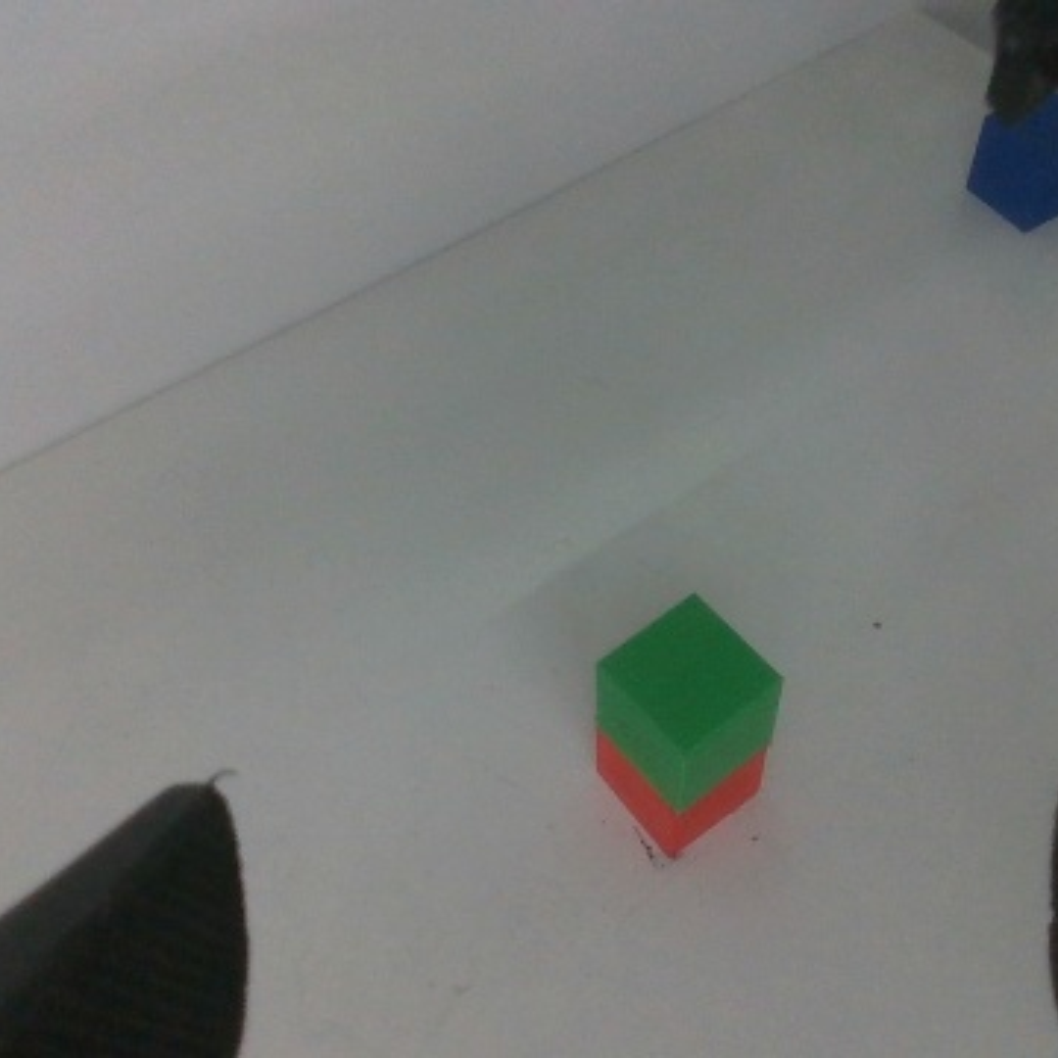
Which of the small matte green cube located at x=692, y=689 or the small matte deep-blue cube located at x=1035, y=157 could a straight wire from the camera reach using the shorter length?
The small matte green cube
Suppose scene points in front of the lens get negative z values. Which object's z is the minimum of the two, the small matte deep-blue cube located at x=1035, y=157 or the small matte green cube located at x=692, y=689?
The small matte deep-blue cube
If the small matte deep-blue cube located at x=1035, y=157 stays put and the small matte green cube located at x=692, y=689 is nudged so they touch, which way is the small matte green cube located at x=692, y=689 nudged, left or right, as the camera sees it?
Right
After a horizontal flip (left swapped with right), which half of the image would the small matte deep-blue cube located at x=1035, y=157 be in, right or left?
Left
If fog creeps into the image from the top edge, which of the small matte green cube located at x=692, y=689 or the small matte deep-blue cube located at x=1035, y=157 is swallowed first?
The small matte deep-blue cube
